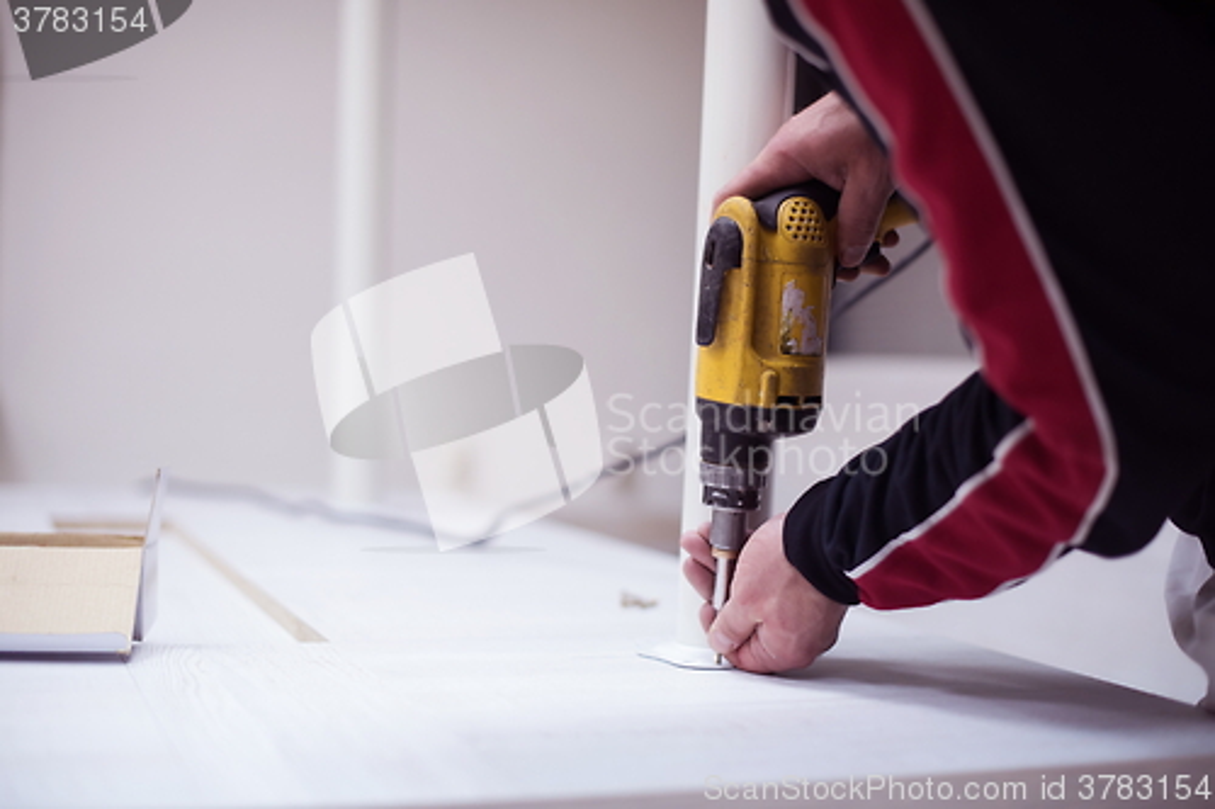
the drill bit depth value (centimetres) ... 98.4
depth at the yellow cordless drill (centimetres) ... 94.0
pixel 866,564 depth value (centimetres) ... 90.3
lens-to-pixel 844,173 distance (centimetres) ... 93.9
